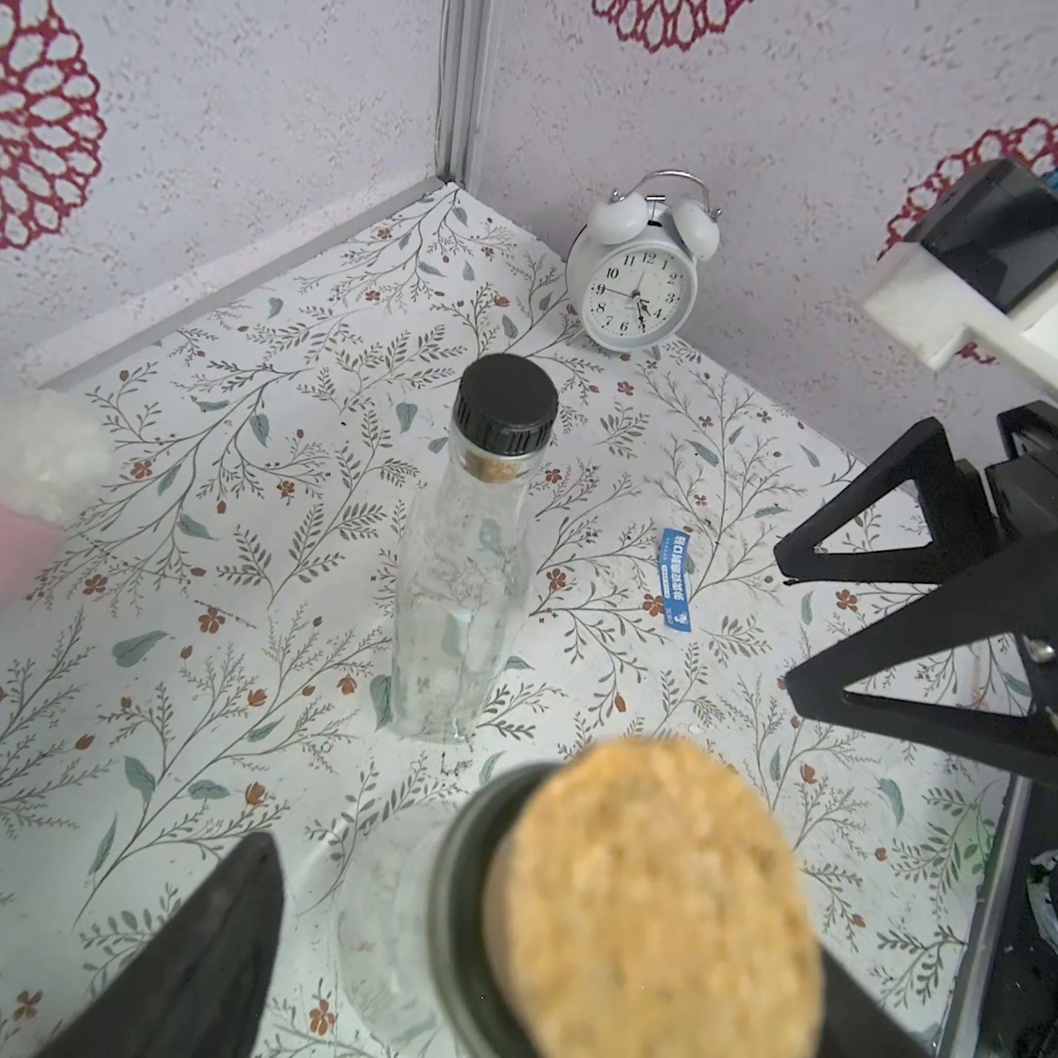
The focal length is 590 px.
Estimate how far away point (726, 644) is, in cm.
42.9
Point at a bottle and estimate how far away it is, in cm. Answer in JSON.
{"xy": [463, 567], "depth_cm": 21.5}
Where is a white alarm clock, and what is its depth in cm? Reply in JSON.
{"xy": [639, 248], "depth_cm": 47.8}
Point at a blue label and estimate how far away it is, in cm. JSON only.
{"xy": [674, 541], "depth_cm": 46.2}
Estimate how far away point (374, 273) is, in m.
0.576
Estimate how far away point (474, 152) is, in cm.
69.5
